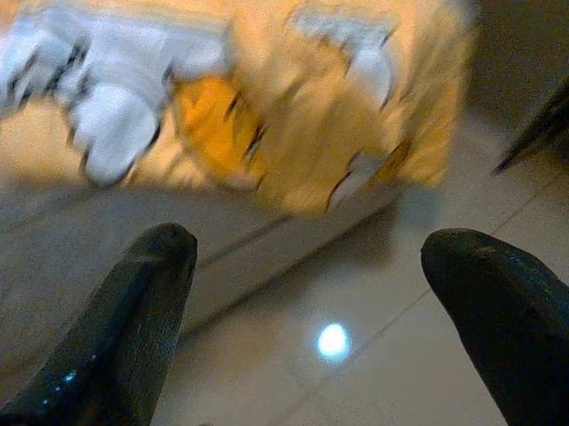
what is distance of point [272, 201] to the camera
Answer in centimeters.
I'd say 57.4 cm.

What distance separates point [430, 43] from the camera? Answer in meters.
0.642 m from the camera.

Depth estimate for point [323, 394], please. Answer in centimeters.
76.8 cm from the camera.

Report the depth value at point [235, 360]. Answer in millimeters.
It's roughly 795 mm from the lens.

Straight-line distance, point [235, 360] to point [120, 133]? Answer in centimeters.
Just about 58.4 cm.

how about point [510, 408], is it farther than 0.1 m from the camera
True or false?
False

